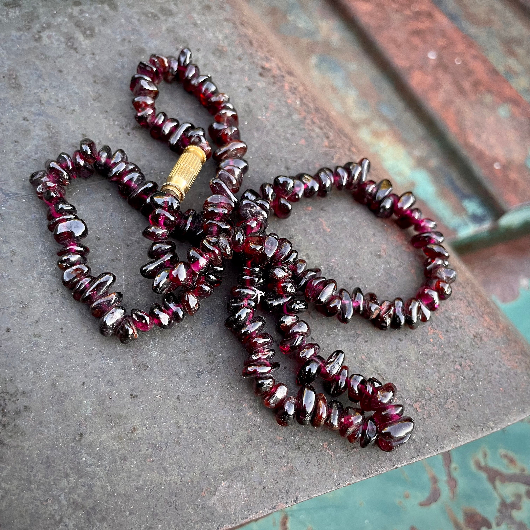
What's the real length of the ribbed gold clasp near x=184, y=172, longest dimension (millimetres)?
Roughly 14 mm at its longest.
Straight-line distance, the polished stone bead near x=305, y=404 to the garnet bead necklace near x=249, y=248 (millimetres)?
I get 39 mm.
